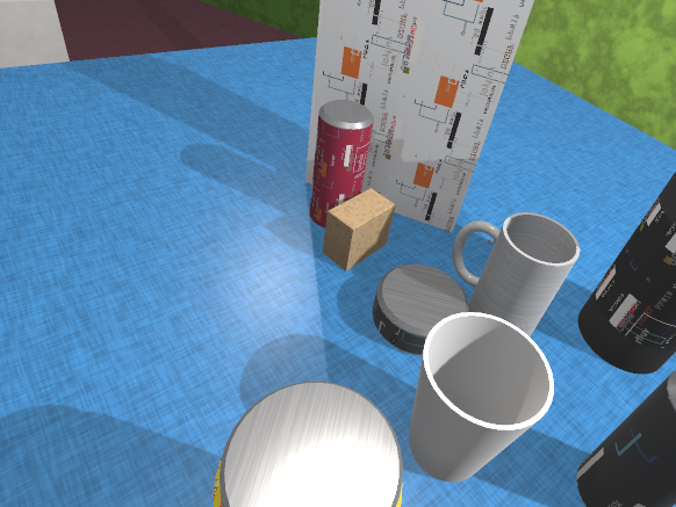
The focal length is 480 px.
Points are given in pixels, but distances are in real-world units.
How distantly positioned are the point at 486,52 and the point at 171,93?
0.47 metres

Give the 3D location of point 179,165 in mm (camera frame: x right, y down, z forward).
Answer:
(-186, -105, 587)

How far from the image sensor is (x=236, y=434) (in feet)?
0.71

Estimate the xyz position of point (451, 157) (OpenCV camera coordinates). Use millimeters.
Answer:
(119, -101, 491)

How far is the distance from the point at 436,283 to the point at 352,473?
0.26 meters

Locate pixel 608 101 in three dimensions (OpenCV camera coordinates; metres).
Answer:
(0.509, -0.287, 0.850)

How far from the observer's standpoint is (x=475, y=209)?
59.1cm

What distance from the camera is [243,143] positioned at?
0.64 meters

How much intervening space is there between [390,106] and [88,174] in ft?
1.11

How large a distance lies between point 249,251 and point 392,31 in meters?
0.25

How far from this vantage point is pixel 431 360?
1.104 ft

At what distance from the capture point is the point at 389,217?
49.2 cm

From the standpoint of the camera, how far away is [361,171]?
48.6 cm

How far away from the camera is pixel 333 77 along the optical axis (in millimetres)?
487

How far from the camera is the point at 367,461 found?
8.33 inches

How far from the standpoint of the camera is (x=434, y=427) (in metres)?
0.31
